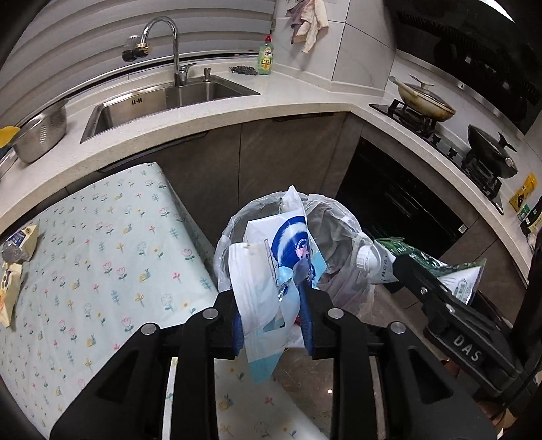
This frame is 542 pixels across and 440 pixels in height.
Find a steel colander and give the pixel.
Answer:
[40, 132]

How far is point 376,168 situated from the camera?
79.2 cm

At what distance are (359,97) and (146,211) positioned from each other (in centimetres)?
101.9

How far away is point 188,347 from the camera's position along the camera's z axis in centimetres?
5.7

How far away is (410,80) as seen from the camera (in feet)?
2.730

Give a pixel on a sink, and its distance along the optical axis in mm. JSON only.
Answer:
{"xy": [169, 98], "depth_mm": 712}

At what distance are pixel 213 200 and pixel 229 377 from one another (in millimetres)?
576

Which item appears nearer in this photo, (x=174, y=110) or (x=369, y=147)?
(x=174, y=110)

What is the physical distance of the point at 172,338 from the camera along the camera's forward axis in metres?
0.068

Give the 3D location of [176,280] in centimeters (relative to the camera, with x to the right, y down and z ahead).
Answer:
(-12.6, 8.0, 24.8)

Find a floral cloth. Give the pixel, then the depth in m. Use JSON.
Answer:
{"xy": [101, 253], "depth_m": 0.248}

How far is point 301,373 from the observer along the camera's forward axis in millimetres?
746

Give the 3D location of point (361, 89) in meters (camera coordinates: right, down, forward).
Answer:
(0.475, -0.692, 0.874)

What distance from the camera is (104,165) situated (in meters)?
0.347

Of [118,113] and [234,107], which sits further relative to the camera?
[118,113]

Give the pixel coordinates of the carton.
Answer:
(451, 270)

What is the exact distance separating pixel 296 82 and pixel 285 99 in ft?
1.135

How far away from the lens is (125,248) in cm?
26.3

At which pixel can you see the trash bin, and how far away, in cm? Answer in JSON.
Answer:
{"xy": [335, 223], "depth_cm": 36.3}

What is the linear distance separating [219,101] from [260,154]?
0.226 m

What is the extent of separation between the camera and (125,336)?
0.182 meters

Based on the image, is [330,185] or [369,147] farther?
[330,185]
